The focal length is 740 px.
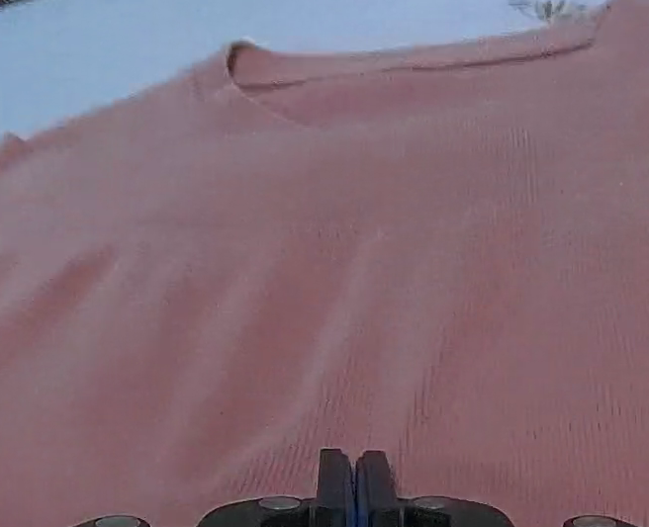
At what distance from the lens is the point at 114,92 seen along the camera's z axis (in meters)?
0.360

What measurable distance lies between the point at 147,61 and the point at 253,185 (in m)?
0.162

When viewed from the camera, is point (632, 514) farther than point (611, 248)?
No

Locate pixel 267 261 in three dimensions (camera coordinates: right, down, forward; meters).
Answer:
(-0.017, -0.001, 0.222)

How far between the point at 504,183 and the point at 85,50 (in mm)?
303

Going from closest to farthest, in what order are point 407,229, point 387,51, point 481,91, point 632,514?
1. point 632,514
2. point 407,229
3. point 481,91
4. point 387,51

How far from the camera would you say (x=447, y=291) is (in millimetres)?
194

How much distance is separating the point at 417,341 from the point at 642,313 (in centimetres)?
5.7

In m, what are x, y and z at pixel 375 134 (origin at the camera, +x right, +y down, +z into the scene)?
(0.018, -0.045, 0.255)

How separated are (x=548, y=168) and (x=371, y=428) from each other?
10.0 centimetres

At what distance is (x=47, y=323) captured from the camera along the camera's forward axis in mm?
233

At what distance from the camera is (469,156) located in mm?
231

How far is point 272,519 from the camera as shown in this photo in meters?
0.098

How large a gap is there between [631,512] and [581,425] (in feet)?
0.080

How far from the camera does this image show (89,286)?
0.241m

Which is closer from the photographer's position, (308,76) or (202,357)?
(202,357)

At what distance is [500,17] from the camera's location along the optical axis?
0.297 m

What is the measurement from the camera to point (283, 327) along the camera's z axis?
20.1 cm

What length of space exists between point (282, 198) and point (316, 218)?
19mm

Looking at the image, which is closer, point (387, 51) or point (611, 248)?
point (611, 248)

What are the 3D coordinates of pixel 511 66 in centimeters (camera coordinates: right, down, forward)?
(6.9, -7.4, 26.2)

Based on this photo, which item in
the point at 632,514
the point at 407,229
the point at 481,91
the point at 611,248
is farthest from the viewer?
the point at 481,91

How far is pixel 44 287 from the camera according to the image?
24.8cm
